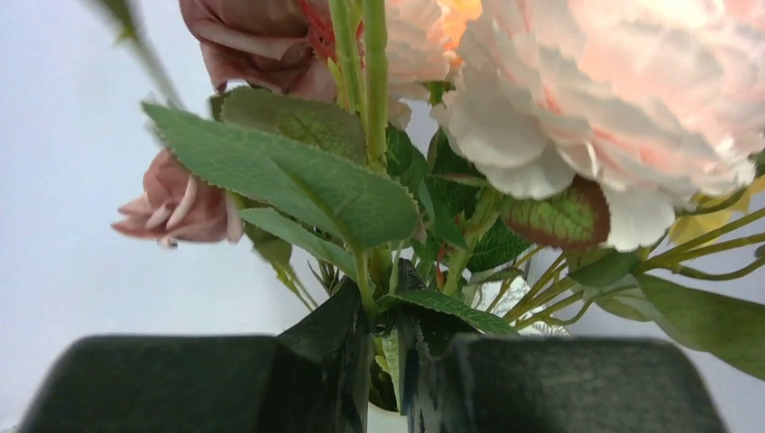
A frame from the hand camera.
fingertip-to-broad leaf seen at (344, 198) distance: 7.5 cm
